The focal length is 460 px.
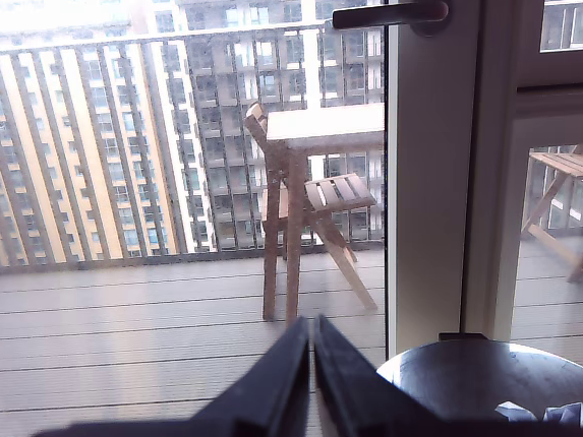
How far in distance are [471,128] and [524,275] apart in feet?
0.78

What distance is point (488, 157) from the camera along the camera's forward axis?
60.2cm

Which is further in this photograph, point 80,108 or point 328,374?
point 80,108

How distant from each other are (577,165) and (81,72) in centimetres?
70.6

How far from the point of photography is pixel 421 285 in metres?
0.67

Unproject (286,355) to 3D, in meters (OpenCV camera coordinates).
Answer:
(-0.001, 0.031, 0.104)

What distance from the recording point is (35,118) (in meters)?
0.72

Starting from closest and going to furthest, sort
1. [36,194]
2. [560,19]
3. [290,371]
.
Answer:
[290,371] < [560,19] < [36,194]

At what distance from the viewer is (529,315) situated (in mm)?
686

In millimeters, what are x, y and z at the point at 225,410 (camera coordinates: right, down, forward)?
(-12, 35, 82)

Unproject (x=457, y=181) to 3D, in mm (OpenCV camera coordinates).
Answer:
(223, -50, 618)

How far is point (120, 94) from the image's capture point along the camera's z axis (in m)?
0.70

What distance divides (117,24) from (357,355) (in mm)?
693

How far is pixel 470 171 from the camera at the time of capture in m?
0.62

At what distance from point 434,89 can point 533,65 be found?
4.61 inches

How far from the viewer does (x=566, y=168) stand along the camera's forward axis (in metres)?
0.61

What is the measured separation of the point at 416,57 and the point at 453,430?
1.928 ft

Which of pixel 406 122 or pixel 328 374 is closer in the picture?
pixel 328 374

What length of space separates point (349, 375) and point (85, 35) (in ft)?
2.36

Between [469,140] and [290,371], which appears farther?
[469,140]

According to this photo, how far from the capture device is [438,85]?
1.923ft

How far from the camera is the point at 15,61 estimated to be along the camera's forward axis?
69.2 centimetres

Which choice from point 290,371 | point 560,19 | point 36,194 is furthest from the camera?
point 36,194
